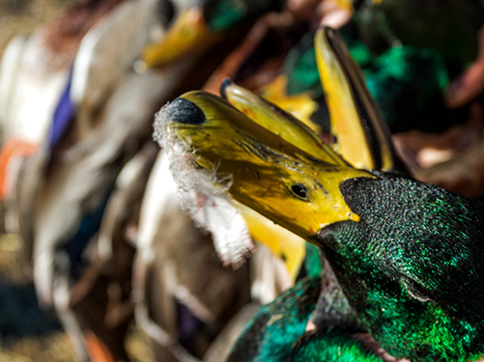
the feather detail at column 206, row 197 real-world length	0.049 metres
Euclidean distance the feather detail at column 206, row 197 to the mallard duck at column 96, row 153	0.357 metres
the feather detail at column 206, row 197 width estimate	0.016 metres
